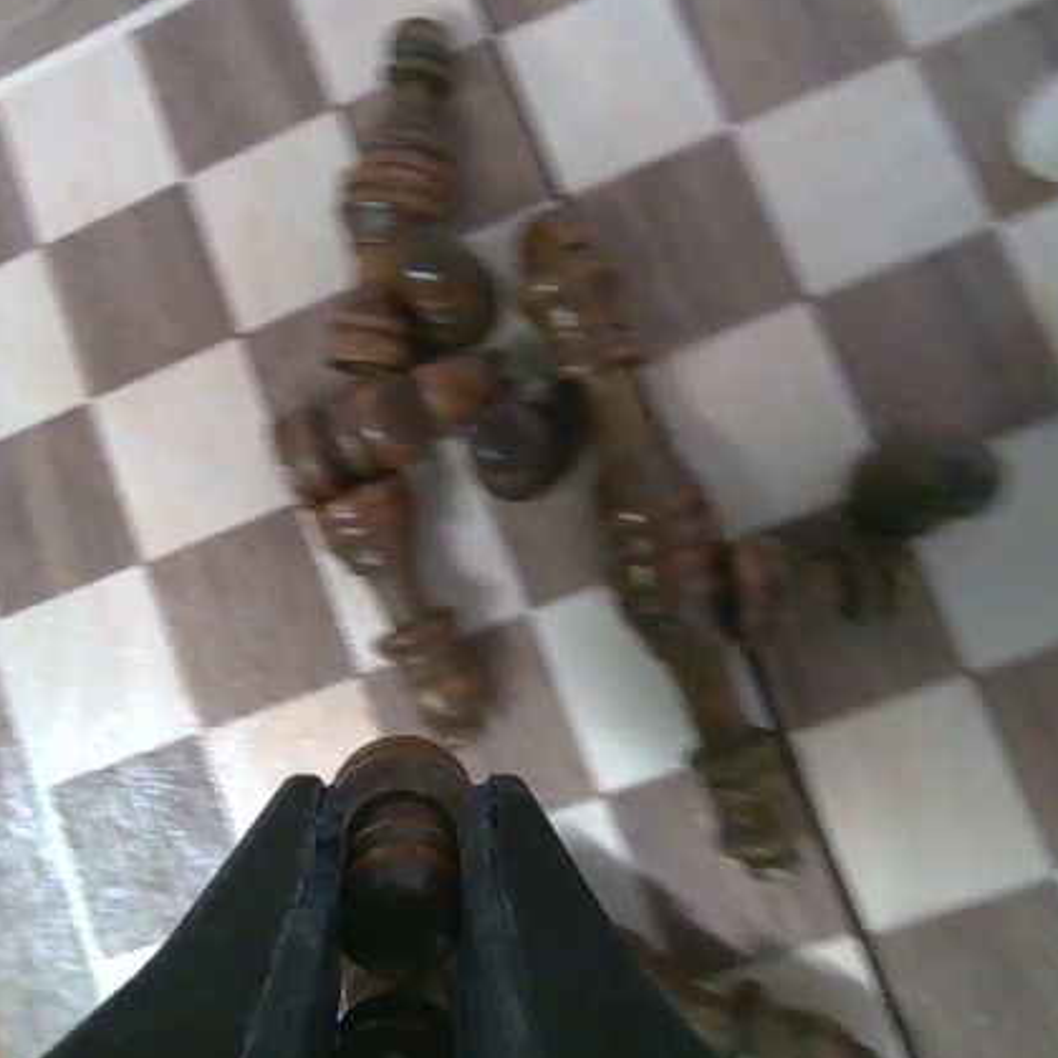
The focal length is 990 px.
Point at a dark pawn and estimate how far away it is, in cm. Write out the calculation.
Location: (920, 483)
Edges: (925, 435), (925, 534)
Apparent span = 534 - 435 = 99 px
Real span ≈ 1.4 cm
Distance from the camera = focal length × real span / apparent span = 990 × 1.4 / 99 = 14.0 cm
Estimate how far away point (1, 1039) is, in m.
0.171
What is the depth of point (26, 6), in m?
0.184
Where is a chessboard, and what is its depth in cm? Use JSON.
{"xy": [51, 213], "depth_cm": 18.0}
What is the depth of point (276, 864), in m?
0.069
